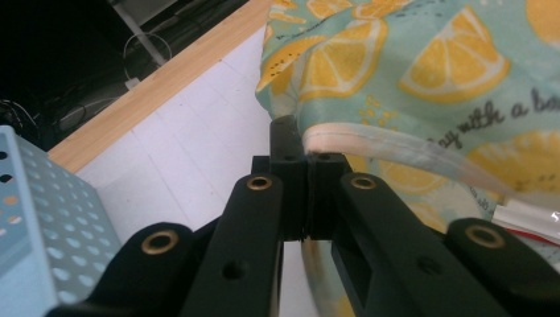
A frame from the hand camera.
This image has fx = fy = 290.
Of point (284, 138) and point (361, 213), the camera is farther from point (284, 138).
For point (42, 132) versus point (342, 149), closer to the camera is point (342, 149).
The estimated depth of point (105, 206) from the camera is 9.9 inches.
From the viewpoint of this photo, point (388, 126) is 4.9 inches away.
Measured from the camera, point (193, 247) is 2.4 inches away.
